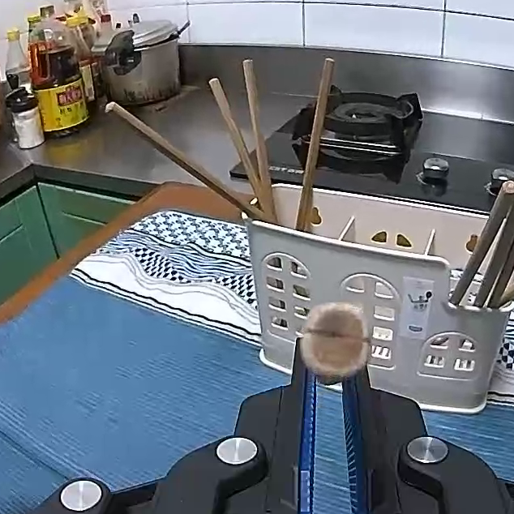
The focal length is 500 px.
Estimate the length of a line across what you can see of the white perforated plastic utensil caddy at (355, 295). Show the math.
Physical size ≈ 18.2 cm
Edge pixels: (255, 280), (507, 319)
Size in the image = √((507 − 255)² + (319 − 280)²) = 255 px
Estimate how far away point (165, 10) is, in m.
1.200
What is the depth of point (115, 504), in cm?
6.7
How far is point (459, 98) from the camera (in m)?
1.044
